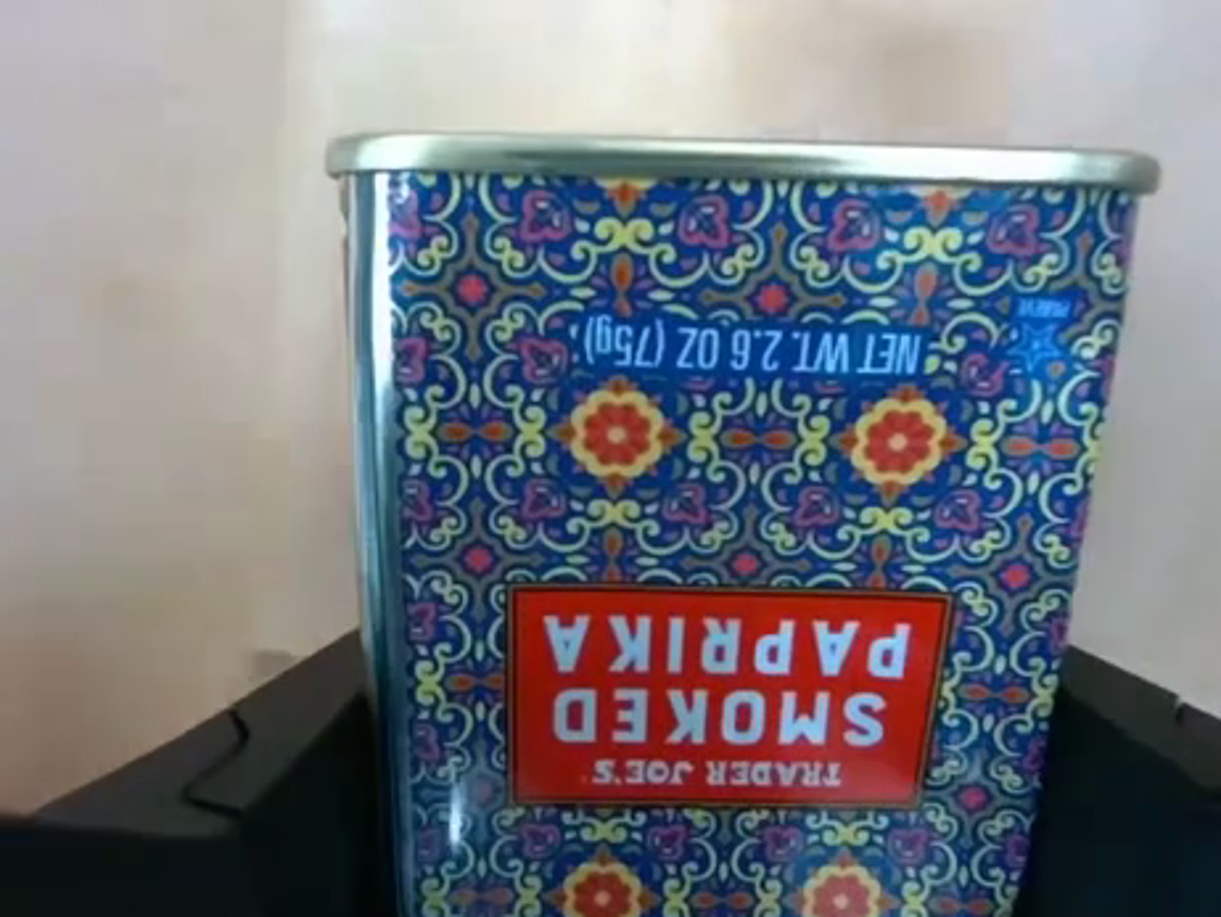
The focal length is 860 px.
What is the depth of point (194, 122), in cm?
10.1
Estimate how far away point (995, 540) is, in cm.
6.9
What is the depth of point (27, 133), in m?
0.100
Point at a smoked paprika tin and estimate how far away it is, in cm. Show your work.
Position in the image: (741, 529)
Edges: (360, 541), (1079, 541)
Apparent size = 1079 - 360 = 719 px
Real size: about 5.8 cm
Distance = focal length * real size / apparent size = 860 * 5.8 / 719 = 6.9 cm
